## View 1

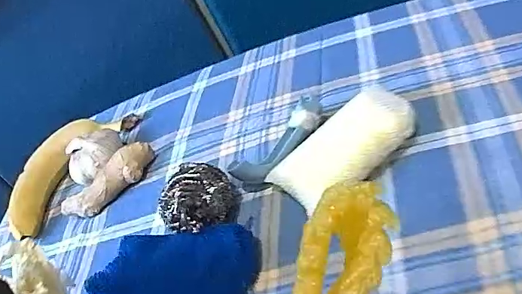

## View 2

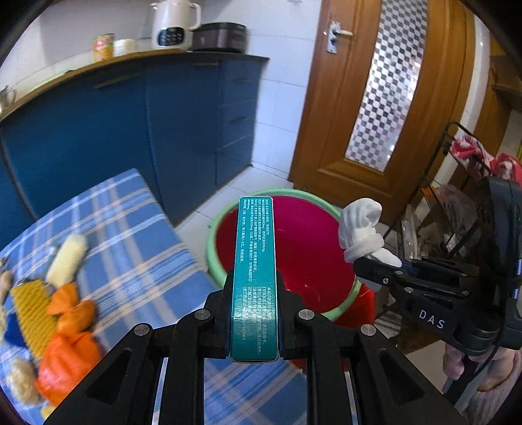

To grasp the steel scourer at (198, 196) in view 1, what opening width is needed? Around 49 millimetres
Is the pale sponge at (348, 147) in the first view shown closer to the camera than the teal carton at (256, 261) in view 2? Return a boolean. False
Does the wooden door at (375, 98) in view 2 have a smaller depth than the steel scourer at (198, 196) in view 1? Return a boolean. False
